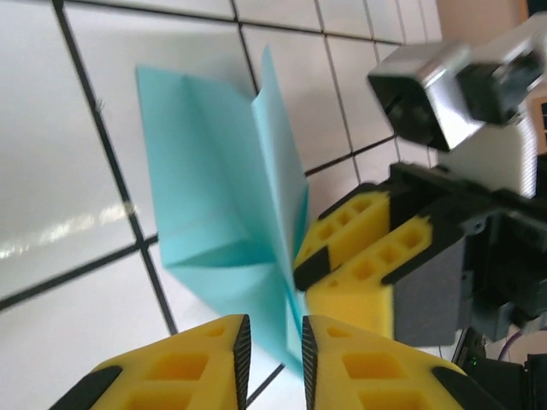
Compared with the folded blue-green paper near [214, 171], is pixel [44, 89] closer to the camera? yes
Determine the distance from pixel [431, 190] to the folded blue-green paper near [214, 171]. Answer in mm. 111 millimetres
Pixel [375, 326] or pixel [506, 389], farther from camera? pixel [506, 389]
